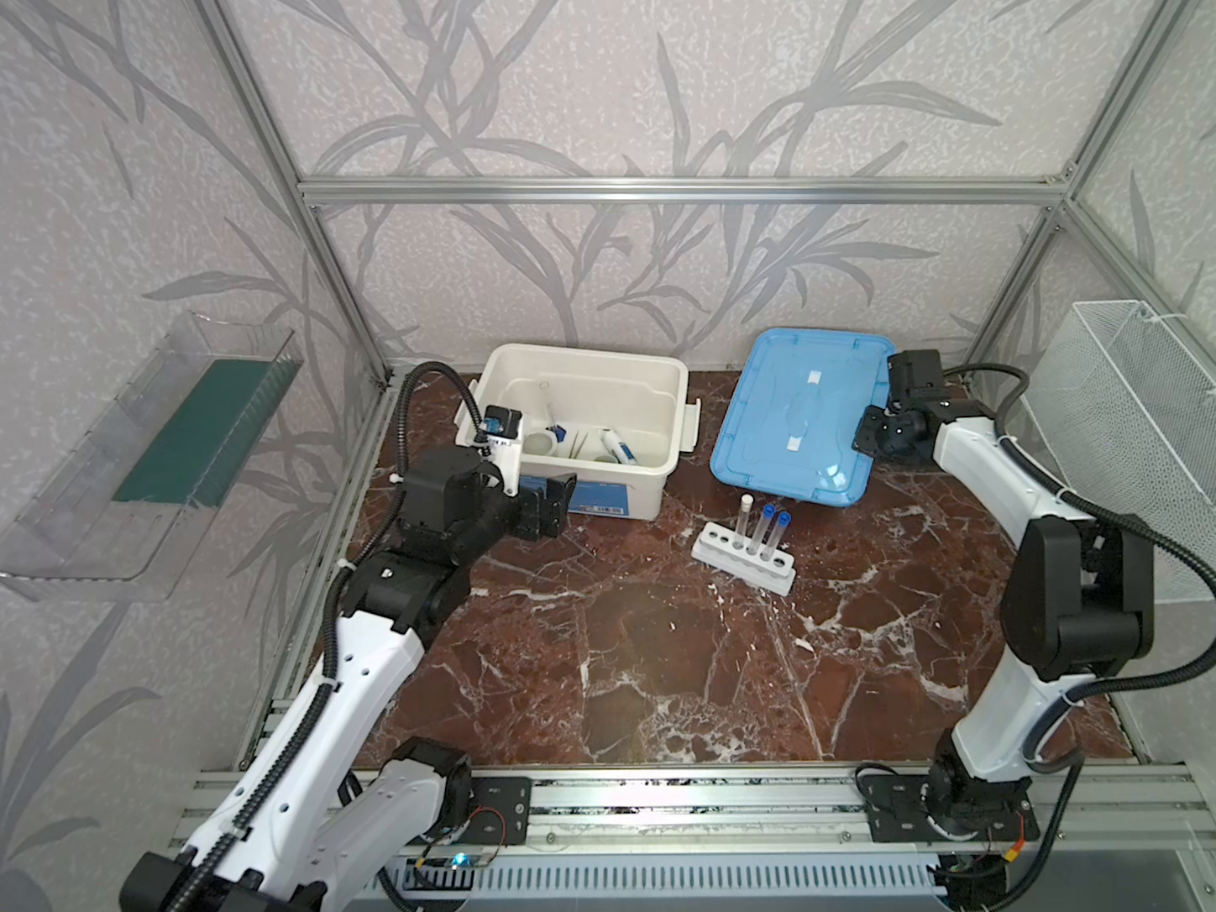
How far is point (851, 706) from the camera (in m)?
0.841
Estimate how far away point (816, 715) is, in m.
0.831
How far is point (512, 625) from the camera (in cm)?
91.6
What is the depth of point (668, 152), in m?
0.954
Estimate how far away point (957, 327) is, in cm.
122.4
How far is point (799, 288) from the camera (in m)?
1.152
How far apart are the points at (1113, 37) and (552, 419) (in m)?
0.984
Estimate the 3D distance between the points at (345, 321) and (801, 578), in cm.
92.6
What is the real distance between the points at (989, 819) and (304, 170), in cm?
127.2
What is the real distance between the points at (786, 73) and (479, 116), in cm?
44.5
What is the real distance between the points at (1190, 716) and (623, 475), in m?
0.787
